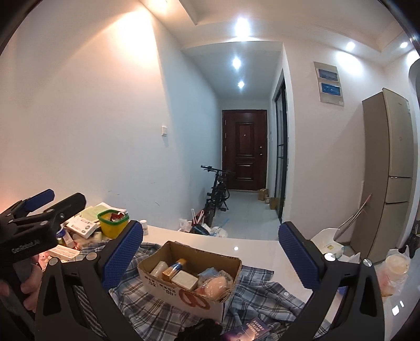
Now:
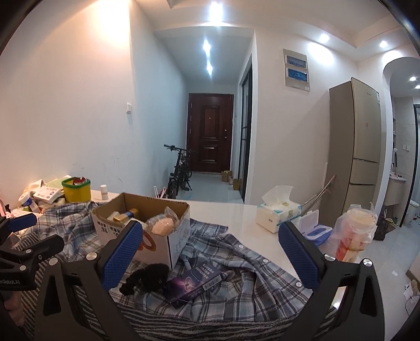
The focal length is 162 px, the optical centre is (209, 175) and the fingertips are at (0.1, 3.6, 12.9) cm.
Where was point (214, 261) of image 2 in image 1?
[262, 314]
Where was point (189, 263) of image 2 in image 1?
[239, 316]
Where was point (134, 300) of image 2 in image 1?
out of view
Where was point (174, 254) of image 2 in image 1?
[225, 311]
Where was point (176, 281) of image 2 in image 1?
[228, 336]
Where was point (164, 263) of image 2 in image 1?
[215, 319]
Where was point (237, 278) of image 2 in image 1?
[282, 329]
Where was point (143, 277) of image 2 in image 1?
[196, 335]
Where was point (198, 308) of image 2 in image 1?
out of view
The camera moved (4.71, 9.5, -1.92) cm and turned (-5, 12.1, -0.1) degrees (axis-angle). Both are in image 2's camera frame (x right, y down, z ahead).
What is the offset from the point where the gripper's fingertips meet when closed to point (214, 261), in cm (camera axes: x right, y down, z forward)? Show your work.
In image 1: (262, 314)
Lens distortion: too large to triangulate
Depth by eye ≈ 29.1 cm
Right of the camera ≈ 1.1 cm
Down from the camera ≈ 17.4 cm
From the fingertips = (right, down, depth) − fingertips = (1.1, 17.4, 29.1) − (0.1, 3.6, 12.9) = (1.0, 13.8, 16.2) cm
Between the fingers? no
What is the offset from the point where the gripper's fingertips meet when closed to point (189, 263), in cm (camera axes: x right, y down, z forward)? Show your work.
In image 1: (239, 316)
Lens distortion: too large to triangulate
Depth by eye ≈ 29.1 cm
Right of the camera ≈ -3.9 cm
Down from the camera ≈ 17.9 cm
From the fingertips = (right, down, depth) − fingertips = (-3.9, 17.9, 29.1) − (0.1, 3.6, 12.9) = (-4.0, 14.3, 16.2) cm
Between the fingers? no
